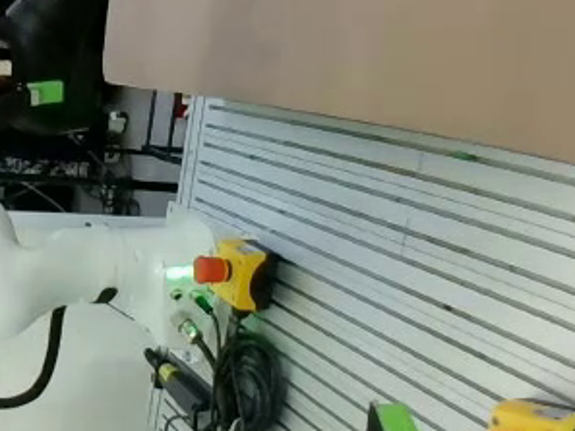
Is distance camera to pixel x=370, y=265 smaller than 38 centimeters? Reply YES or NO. NO.
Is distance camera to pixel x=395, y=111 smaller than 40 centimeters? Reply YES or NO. NO.
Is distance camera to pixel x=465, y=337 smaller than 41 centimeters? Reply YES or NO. NO.
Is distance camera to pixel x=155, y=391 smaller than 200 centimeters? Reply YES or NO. YES.
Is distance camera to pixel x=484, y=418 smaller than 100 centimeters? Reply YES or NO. YES.
